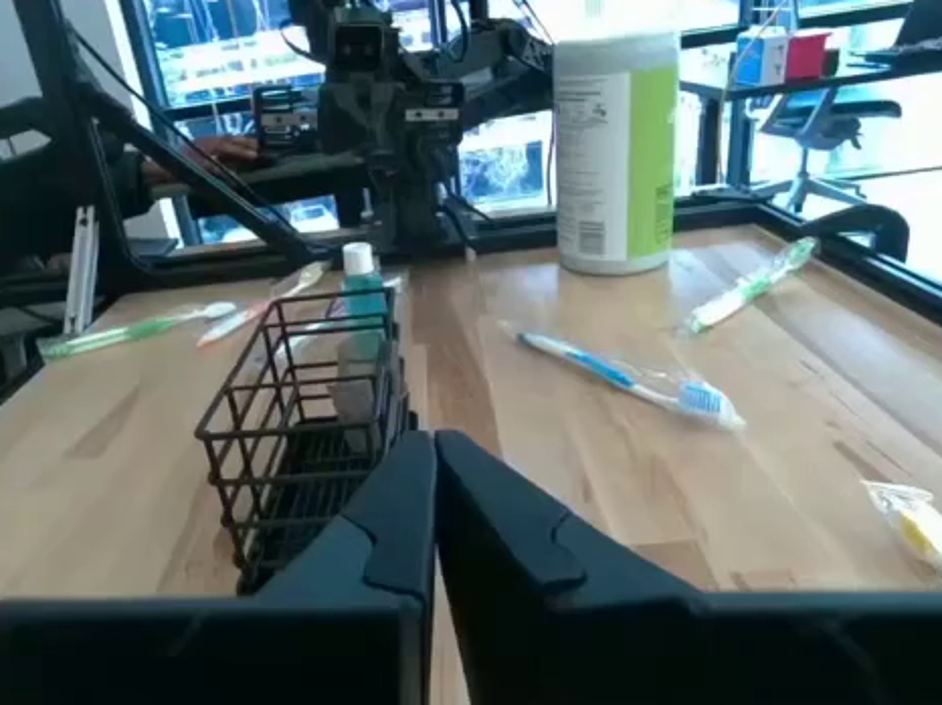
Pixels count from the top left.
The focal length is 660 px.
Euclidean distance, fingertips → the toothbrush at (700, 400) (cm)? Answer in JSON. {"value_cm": 32.9}
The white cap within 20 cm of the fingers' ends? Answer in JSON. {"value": false}
